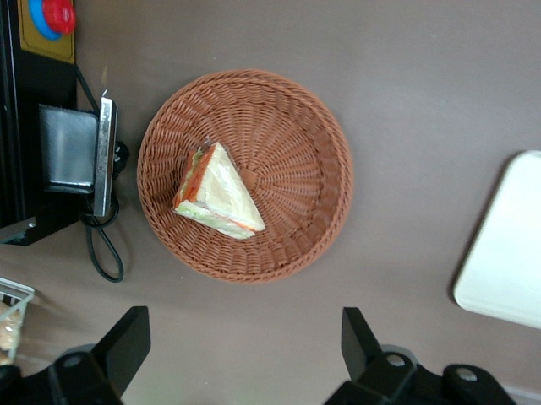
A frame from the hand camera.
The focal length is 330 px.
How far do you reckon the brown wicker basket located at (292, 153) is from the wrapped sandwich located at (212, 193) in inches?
~5.4 inches
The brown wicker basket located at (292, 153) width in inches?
~11.4 inches
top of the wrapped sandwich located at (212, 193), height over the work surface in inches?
~5.3 inches
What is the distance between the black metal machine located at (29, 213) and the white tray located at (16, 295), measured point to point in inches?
~9.2 inches
